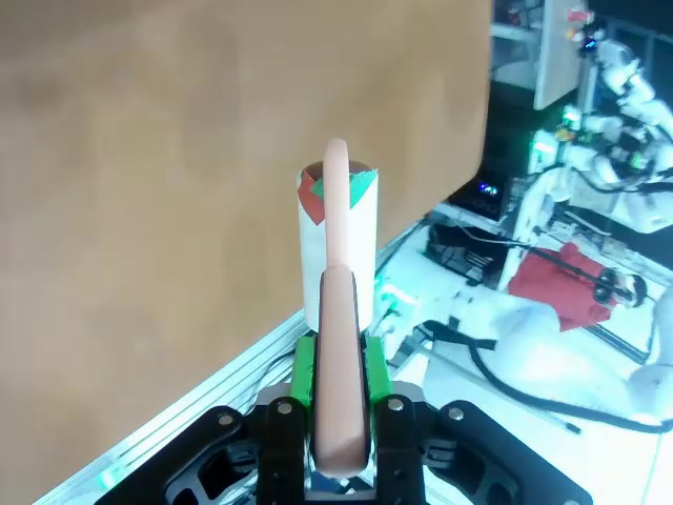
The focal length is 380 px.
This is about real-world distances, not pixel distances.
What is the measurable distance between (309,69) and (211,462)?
35.1 cm

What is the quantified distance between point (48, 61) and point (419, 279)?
2.454 ft

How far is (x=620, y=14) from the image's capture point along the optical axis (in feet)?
8.440

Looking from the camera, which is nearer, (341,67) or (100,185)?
(100,185)

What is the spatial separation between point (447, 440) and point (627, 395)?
0.715 meters

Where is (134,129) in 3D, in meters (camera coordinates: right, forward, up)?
(-0.150, 0.244, 0.095)

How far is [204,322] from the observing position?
0.374 metres

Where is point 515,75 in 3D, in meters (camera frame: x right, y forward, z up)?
(1.077, 1.924, 1.097)

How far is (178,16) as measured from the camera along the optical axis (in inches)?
8.95

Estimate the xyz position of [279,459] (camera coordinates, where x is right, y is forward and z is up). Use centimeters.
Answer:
(-1.5, 9.2, -5.4)

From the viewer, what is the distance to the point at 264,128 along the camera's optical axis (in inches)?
13.27

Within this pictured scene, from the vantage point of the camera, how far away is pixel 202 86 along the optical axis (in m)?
0.272

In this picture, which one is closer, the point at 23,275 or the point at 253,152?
the point at 23,275

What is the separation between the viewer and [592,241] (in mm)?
3899

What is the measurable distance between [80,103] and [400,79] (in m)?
0.388

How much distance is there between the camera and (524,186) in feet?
5.321

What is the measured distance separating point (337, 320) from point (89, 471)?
49.7 cm

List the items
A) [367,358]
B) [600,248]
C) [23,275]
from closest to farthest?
[367,358]
[23,275]
[600,248]

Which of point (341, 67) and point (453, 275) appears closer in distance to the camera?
point (341, 67)

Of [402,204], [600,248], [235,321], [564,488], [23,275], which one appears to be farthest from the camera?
[600,248]

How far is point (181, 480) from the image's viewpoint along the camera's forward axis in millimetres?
85

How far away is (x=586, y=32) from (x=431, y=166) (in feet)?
6.146

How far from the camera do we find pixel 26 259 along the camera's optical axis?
8.34 inches
